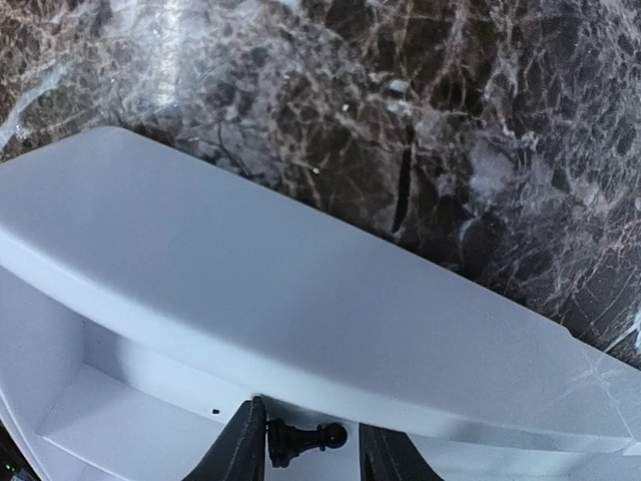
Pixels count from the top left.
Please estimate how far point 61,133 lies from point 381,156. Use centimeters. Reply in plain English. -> My estimate is 7.1 cm.
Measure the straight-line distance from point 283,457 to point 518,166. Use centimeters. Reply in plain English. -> roughly 9.6 cm
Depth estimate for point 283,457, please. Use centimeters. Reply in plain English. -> Roughly 8.6 cm.
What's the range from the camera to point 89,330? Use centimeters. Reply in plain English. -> About 8.7 cm.
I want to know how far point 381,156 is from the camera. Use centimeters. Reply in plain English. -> Close to 6.3 cm.
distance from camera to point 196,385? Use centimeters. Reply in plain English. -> Somewhere near 9.4 cm.
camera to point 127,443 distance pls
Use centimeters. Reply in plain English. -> It's 8.4 cm away.
